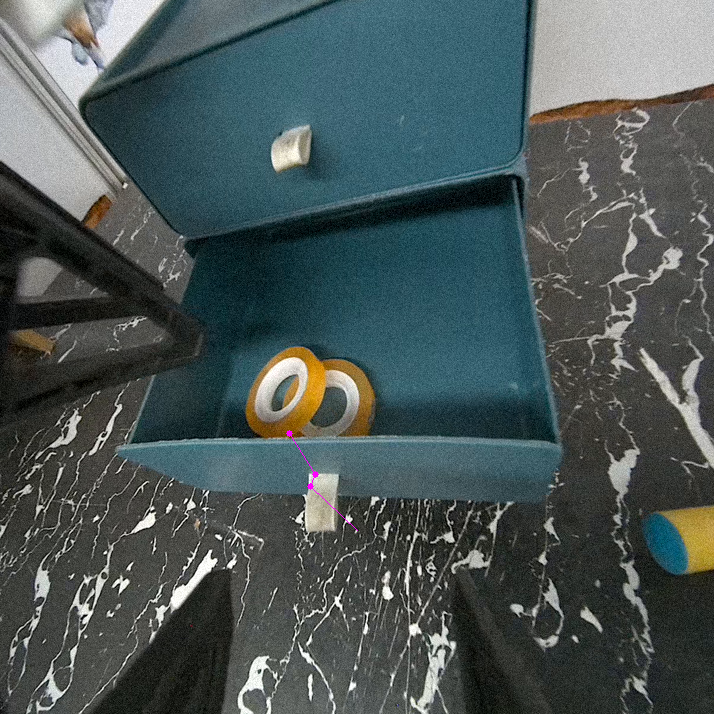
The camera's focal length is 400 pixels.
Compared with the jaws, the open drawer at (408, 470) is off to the right.
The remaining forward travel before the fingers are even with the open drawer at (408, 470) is 2.4 inches.
